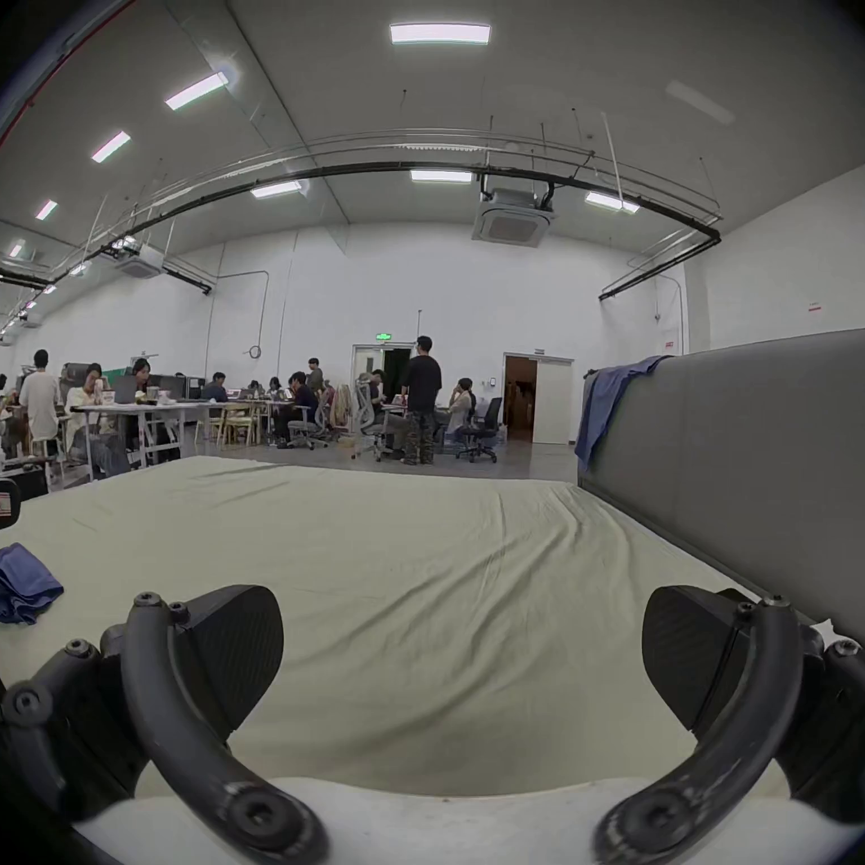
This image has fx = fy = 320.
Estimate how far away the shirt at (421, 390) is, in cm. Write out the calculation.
Actual size: about 72.3 cm
Endpoints: (421, 355), (421, 411)
Apparent size = 411 - 355 = 56 px
Depth = focal length * actual size / apparent size = 320 * 72.3 / 56 = 413.1 cm
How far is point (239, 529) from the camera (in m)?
0.657
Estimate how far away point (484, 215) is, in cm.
355.2
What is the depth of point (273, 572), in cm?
50.8
